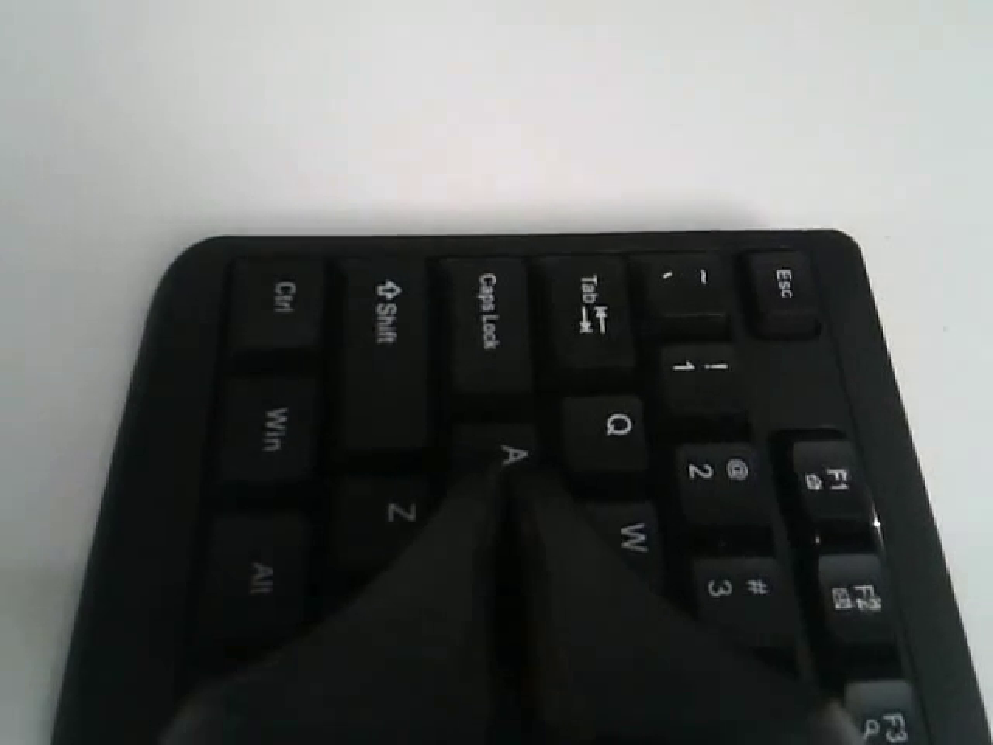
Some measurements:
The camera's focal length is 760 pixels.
the keyboard at (x=702, y=381) left/right from fingers - 4 cm to the right
left-right and up-down from the gripper axis to the key at (x=270, y=422) - 4 cm to the left, 2 cm up
the key at (x=270, y=422) range from camera - 13 cm
depth reading for the keyboard at (x=702, y=381) - 14 cm
